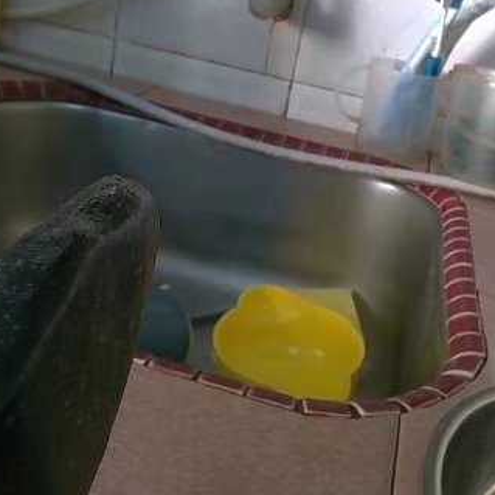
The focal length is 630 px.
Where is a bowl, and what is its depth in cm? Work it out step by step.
Position in the image: (286, 343)
Opposite edges: (219, 322), (359, 364)
Apparent size = √((359 − 219)² + (364 − 322)²) = 146 px
True size ≈ 10.5 cm
Depth = focal length × true size ÷ apparent size = 630 × 10.5 ÷ 146 = 45.3 cm
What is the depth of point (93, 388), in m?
0.07
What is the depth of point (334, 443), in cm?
21.9
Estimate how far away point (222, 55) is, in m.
0.63
